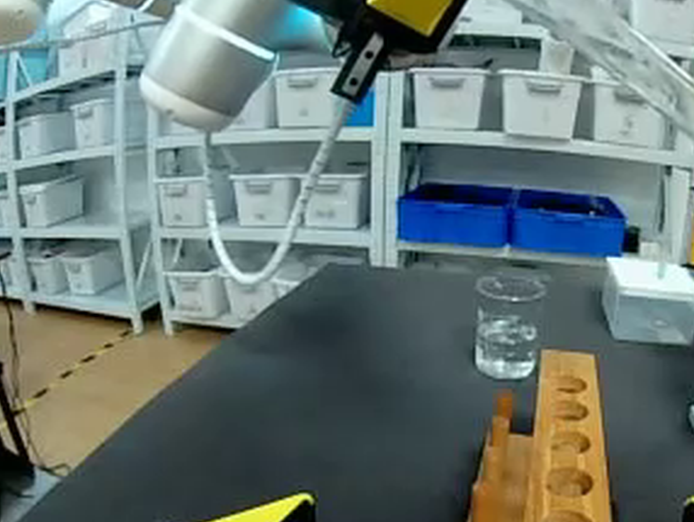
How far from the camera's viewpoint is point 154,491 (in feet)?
1.061

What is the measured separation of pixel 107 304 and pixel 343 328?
2.544 meters

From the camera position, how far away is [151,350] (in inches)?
93.86

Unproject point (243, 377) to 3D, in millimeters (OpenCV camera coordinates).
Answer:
(-104, 108, 486)

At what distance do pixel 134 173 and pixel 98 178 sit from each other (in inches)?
17.66

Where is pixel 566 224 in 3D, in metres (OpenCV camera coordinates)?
(0.762, -0.141, 1.682)

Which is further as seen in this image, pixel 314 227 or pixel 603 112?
pixel 314 227

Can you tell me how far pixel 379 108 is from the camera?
6.214 feet

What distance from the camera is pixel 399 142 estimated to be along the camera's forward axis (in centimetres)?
190.4

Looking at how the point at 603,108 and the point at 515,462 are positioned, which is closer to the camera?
the point at 515,462

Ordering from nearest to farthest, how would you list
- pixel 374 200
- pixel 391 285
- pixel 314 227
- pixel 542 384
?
pixel 542 384, pixel 391 285, pixel 374 200, pixel 314 227

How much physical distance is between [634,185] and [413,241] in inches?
43.11

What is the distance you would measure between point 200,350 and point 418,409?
6.930 feet

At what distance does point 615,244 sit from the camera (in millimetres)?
1635

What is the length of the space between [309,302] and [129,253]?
2.162m

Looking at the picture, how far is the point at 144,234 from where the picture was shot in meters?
2.827

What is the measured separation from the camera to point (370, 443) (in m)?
0.370

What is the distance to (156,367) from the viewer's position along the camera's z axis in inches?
87.13

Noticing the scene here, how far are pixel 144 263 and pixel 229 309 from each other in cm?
65.7

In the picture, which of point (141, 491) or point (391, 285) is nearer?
point (141, 491)

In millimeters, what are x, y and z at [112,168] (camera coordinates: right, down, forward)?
(-1562, -618, 3068)

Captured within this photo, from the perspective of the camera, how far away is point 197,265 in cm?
262.5

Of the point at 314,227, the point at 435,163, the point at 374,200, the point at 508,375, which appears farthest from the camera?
the point at 435,163
